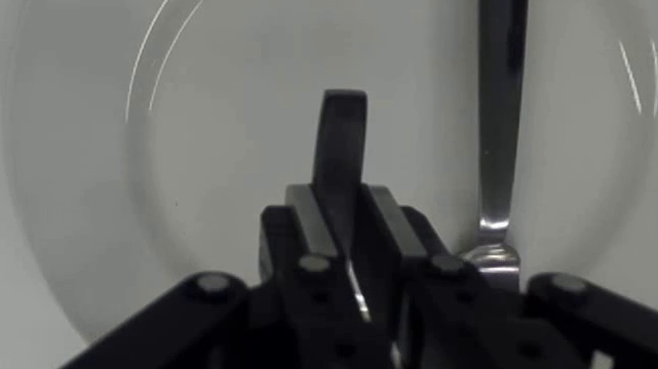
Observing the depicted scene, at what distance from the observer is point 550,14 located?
0.24 m

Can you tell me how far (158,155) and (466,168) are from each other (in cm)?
11.0

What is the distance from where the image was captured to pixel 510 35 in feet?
0.76

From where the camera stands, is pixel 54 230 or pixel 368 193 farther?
pixel 54 230

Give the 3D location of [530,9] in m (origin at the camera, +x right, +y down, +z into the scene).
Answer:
(0.064, -0.057, 0.240)

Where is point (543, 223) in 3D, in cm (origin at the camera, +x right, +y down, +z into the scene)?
(7.6, 1.4, 27.4)

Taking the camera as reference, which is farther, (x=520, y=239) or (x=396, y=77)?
(x=520, y=239)

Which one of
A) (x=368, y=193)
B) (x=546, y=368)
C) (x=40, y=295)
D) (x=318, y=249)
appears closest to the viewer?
(x=546, y=368)

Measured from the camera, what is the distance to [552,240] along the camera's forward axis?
27.8cm

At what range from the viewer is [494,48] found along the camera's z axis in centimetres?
23.2

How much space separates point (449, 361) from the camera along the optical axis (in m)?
0.11

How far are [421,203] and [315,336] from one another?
6.60 inches

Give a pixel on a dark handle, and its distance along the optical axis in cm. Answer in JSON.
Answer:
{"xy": [343, 132], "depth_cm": 16.4}

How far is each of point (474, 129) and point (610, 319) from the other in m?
0.14

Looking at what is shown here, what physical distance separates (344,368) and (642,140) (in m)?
0.20

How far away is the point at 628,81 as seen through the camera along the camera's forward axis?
0.834ft

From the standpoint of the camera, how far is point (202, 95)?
239 millimetres

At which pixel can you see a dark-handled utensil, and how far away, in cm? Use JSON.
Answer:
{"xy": [503, 47], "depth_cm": 23.2}

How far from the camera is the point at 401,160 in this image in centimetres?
25.8

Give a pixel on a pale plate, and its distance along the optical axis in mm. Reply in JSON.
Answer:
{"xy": [263, 56], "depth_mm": 236}
